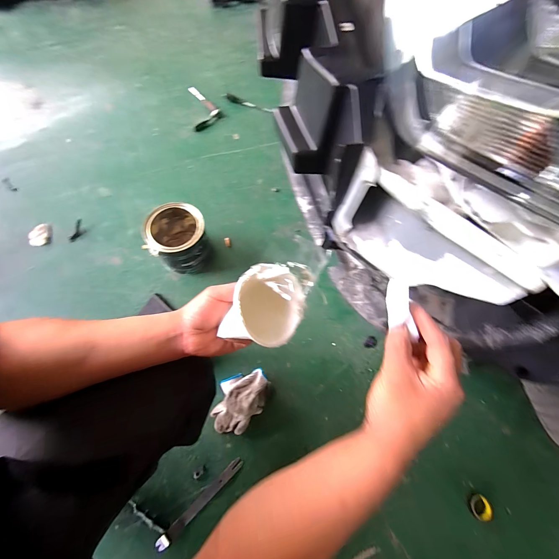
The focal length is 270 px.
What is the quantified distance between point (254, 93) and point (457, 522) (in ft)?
5.121

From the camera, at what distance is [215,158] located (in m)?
1.061

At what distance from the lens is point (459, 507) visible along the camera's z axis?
64.9cm

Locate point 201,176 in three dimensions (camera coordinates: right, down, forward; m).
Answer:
(-0.294, -0.387, 1.019)

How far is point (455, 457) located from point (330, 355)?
39.9 centimetres

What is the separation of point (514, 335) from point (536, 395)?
0.405 m

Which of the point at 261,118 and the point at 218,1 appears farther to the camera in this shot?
the point at 218,1

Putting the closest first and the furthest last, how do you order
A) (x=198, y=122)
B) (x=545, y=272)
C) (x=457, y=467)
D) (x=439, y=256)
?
1. (x=545, y=272)
2. (x=439, y=256)
3. (x=457, y=467)
4. (x=198, y=122)

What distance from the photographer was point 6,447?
319mm

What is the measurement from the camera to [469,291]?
34.8 cm

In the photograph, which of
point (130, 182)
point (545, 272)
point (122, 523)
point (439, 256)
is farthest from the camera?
point (130, 182)

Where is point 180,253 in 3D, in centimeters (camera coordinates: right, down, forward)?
(-27.5, -7.1, 75.1)

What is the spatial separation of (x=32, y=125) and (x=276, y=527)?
5.129 ft

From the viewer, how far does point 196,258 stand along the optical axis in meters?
0.792

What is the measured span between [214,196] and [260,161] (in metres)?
0.245

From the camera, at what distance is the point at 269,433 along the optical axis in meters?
0.687

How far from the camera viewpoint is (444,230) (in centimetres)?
30.0

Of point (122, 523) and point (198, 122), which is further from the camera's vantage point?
point (198, 122)

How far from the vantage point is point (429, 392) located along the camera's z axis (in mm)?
259

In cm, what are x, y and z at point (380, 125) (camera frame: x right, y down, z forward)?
(12.9, -19.5, 34.2)

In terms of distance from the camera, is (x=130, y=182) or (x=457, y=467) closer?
(x=457, y=467)

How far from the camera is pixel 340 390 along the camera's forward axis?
74.0 cm

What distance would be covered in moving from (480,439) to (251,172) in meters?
1.107
